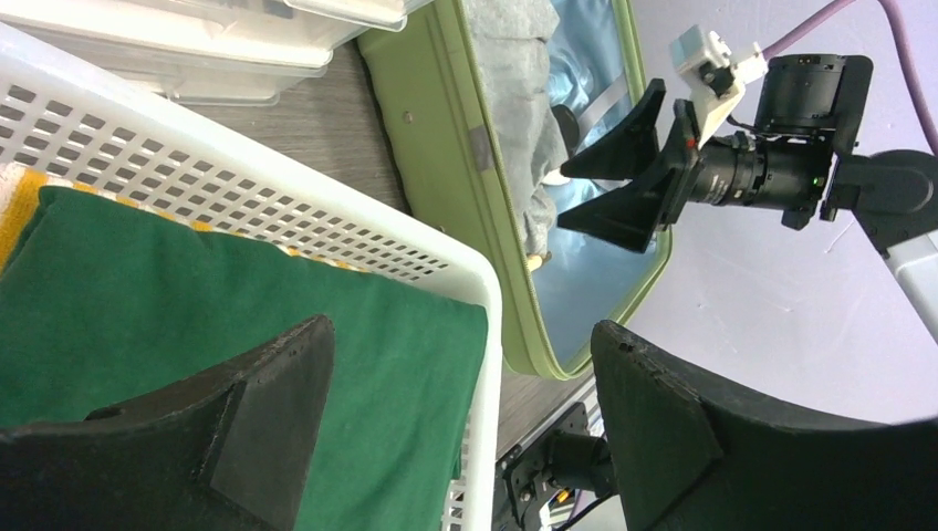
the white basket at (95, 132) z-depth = 0.19 m.
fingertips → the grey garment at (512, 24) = 0.44 m.
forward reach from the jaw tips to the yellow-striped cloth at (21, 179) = 0.06 m.
